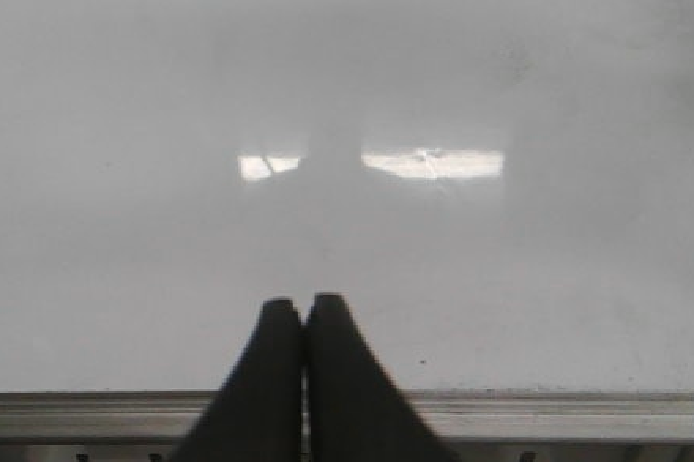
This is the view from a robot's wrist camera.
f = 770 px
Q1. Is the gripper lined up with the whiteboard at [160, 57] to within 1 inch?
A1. Nope.

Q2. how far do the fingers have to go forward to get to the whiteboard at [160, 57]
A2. 0.198 metres.

